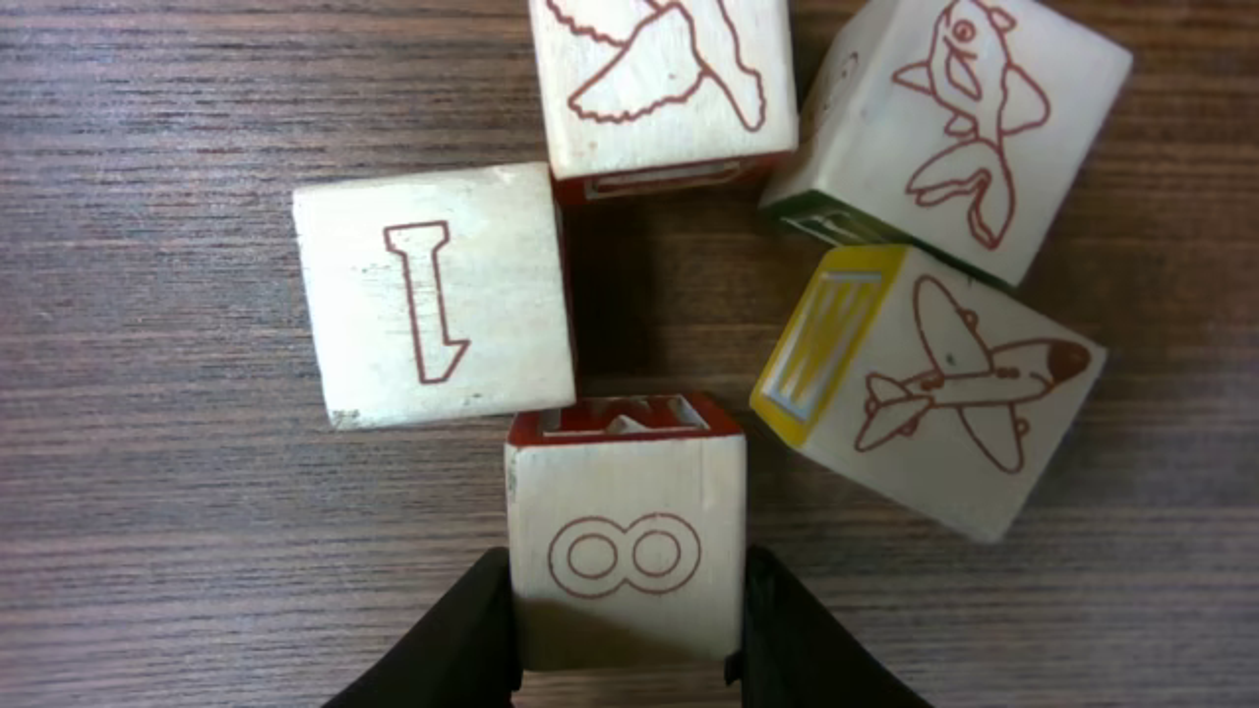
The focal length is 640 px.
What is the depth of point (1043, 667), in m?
0.120
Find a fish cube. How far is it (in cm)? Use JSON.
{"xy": [966, 128], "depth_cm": 7.5}
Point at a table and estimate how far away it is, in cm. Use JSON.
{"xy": [178, 118], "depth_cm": 9.9}
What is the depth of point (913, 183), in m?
0.076
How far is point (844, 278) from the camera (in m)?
0.092
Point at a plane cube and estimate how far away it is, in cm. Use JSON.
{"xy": [935, 402], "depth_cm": 8.0}
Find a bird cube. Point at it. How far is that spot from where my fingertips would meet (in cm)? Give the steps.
Where the fingertips would meet: at (626, 581), depth ≈ 9.5 cm
Bird cube: at (661, 83), depth ≈ 7.3 cm
Forward = object depth − fingertip depth = 7.3 − 9.5 = -2.2 cm
Right of the fingertips ≈ 0.4 cm
Down from the fingertips ≈ -6.5 cm
Total distance = √(forward² + right² + down²) = √((-2.2)² + 0.4² + (-6.5)²) = 6.9 cm
